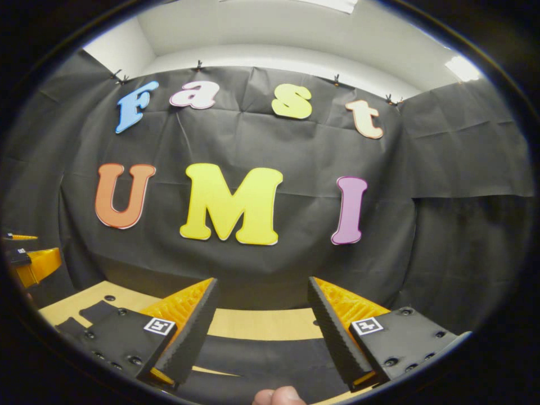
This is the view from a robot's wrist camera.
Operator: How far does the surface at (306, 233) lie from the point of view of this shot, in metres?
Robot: 0.663 metres
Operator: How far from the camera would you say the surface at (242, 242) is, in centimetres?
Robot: 62.4 centimetres
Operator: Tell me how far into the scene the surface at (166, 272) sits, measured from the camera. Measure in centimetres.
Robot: 57.0 centimetres
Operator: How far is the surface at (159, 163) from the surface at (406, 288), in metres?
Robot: 1.389 metres
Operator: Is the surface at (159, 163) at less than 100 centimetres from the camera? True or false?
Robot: True
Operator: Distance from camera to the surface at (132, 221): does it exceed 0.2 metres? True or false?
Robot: True
